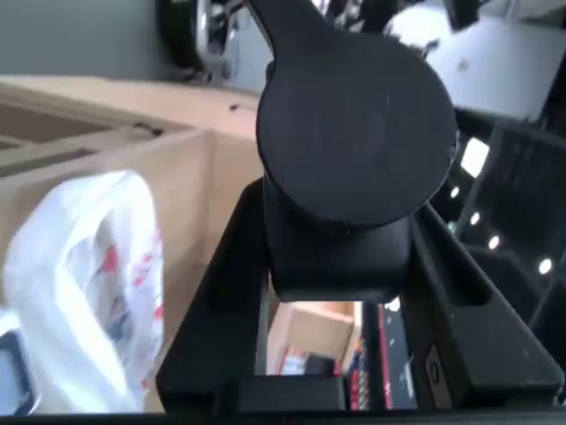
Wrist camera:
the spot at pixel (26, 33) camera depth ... 1182 millimetres
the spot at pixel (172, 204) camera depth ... 742 millimetres
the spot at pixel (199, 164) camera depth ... 840 millimetres
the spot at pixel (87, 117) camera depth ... 908 millimetres
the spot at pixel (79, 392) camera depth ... 428 millimetres
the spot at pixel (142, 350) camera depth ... 582 millimetres
